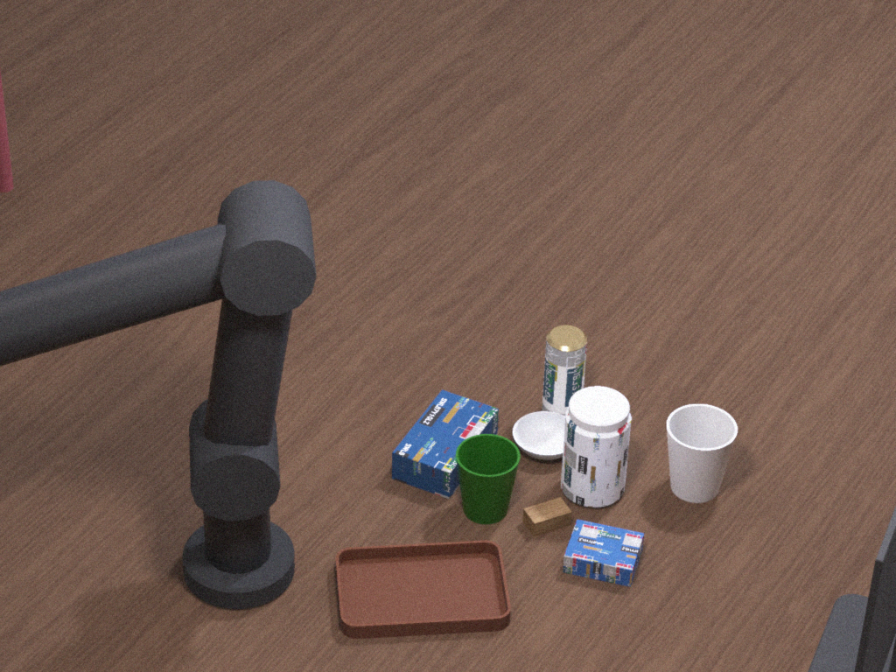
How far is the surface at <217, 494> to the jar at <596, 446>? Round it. 0.5 m
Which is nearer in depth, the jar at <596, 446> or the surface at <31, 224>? the jar at <596, 446>
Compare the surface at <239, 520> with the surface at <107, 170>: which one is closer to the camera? the surface at <239, 520>
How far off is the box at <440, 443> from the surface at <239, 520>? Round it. 0.4 m
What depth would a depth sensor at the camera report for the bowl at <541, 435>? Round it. 3.1 m
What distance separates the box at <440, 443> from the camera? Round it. 3.0 m
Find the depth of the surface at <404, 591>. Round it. 2.9 m
